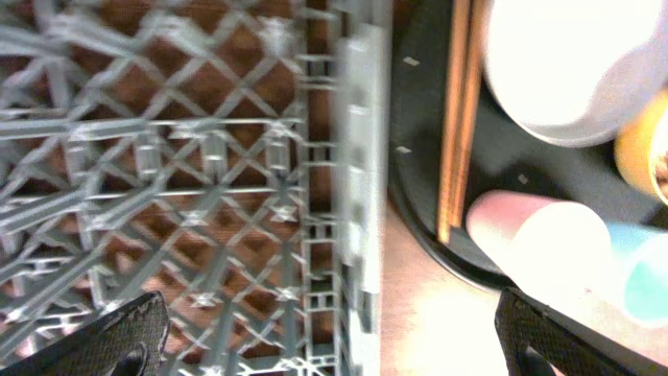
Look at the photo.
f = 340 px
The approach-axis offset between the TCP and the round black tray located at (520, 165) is 23 cm.
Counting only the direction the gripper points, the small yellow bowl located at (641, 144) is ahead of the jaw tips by 21 cm.
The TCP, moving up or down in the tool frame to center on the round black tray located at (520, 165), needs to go 5 cm down.
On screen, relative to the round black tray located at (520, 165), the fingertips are lower.
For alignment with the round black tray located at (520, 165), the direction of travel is right.
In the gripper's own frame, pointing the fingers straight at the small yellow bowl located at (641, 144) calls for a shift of 27 cm right and 2 cm down.
